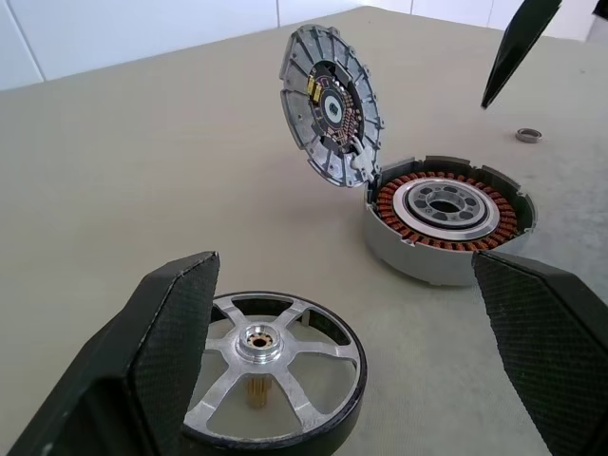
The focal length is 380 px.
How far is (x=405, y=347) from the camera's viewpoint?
6.71 inches

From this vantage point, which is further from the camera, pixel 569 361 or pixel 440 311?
pixel 440 311

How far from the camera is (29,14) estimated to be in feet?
1.44

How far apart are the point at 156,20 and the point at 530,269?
0.61m

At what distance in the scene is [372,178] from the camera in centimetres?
23.2

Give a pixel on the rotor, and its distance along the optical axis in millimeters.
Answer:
[271, 367], 134 millimeters

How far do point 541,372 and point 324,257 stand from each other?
5.82 inches

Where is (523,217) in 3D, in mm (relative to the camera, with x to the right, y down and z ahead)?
(123, -8, 210)

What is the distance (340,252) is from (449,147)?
6.26 inches

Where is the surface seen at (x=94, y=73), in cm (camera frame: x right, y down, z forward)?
(-28.4, -21.3, 50.2)

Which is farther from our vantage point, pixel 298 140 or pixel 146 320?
pixel 298 140

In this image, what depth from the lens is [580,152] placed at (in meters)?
0.30

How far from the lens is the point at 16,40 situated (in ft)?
1.45

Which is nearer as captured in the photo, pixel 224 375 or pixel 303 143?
pixel 224 375

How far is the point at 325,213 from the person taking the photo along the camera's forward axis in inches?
9.73

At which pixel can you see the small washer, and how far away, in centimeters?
(528, 135), 33.0 centimeters

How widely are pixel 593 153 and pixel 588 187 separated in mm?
60

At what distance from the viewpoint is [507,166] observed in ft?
0.95

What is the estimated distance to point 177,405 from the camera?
7.2cm
